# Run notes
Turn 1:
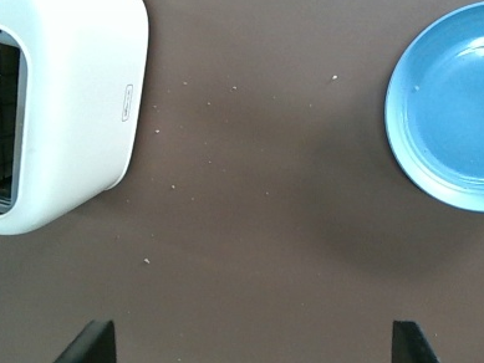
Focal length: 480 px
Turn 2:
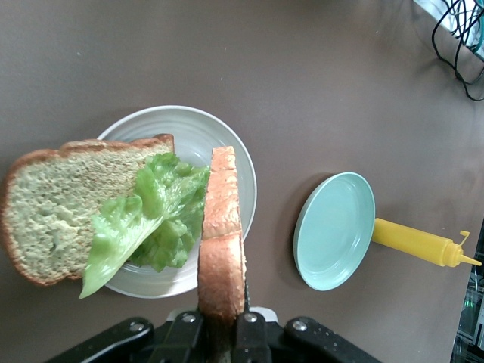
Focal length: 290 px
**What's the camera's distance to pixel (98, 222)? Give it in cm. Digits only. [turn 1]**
58.6

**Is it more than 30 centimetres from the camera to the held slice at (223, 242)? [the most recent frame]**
No

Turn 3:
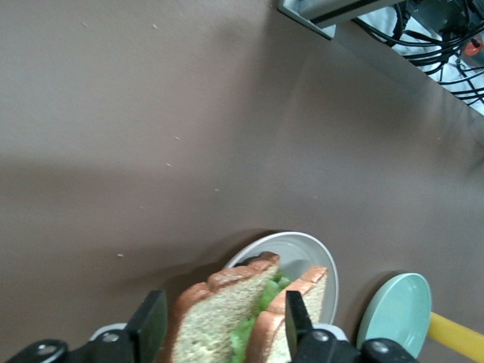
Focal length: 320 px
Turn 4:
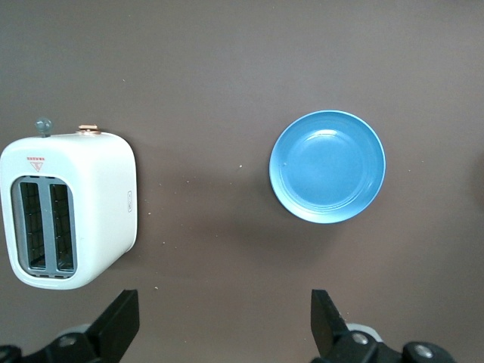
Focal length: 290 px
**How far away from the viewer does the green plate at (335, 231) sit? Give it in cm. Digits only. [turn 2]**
50.4

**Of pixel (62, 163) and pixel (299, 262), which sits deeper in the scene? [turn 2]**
pixel (299, 262)

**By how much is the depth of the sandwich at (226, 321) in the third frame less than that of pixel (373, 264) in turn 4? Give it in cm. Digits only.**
28.1

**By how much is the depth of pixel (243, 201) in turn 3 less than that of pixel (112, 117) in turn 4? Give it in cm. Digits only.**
19.9

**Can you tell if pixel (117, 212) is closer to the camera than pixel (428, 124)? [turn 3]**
Yes

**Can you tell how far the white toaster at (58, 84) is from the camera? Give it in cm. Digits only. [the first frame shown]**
37.2

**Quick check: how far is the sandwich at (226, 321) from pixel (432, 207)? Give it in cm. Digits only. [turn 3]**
47.0

